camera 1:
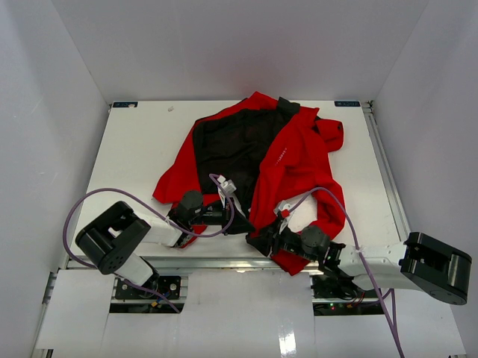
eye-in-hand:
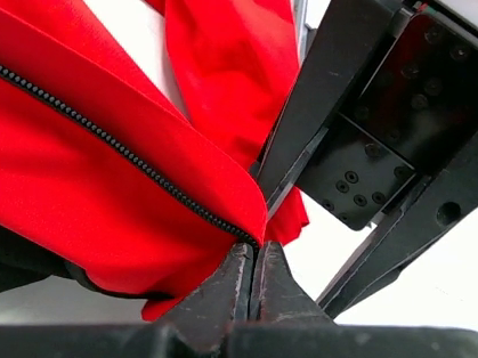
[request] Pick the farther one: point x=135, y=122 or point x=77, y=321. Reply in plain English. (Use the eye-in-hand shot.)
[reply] Comparing point x=77, y=321 and point x=135, y=122, the more distant object is point x=77, y=321.
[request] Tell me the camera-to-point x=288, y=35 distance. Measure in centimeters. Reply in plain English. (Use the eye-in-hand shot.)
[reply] The distance from the camera to point x=288, y=35 is 31.8 cm.
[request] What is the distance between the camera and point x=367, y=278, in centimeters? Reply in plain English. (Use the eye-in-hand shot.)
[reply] In camera coordinates, point x=367, y=278 has a depth of 15.2 cm.
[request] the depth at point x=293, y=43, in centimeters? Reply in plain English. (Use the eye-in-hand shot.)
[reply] Point x=293, y=43 has a depth from the camera of 31.9 cm.
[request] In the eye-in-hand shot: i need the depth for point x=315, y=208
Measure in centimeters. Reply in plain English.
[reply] The camera is separated from point x=315, y=208 by 36.9 cm.
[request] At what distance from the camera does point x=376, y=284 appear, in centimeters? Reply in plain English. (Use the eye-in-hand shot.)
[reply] Along the camera's viewing axis, point x=376, y=284 is 16.7 cm out.
